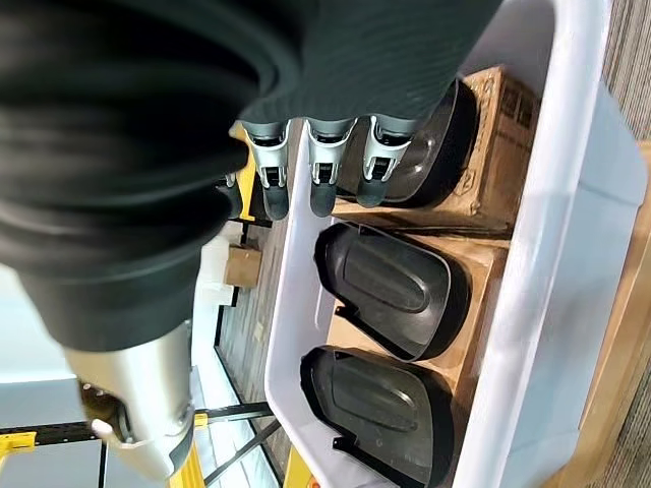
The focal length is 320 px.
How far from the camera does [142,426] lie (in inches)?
3.40

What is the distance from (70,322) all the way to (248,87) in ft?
0.182

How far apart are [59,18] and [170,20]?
0.013 m

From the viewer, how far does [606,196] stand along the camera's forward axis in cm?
27.8

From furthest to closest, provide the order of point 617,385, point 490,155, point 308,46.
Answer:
point 617,385, point 490,155, point 308,46

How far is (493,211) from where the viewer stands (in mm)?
293

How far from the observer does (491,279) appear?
310 mm

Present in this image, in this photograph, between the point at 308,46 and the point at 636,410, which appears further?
the point at 636,410

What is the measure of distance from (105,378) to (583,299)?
0.374 m

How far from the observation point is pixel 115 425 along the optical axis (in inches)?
3.31

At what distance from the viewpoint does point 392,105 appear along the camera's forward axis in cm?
8.6

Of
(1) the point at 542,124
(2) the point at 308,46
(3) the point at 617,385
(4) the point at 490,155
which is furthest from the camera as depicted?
(3) the point at 617,385

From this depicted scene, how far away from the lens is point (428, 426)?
0.321m

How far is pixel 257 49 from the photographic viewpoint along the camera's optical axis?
56mm

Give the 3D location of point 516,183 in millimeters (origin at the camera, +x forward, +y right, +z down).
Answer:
(302, 193, -71)

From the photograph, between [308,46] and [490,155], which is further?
[490,155]

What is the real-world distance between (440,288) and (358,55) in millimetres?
317

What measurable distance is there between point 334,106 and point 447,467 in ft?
1.224

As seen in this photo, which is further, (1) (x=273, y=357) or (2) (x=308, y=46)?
(1) (x=273, y=357)

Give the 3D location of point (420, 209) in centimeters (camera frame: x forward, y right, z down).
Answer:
(32.2, 11.1, -5.0)

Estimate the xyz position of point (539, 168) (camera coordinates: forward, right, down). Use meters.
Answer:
(0.199, 0.142, -0.056)

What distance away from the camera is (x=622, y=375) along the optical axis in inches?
16.25

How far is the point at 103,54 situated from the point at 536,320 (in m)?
0.251
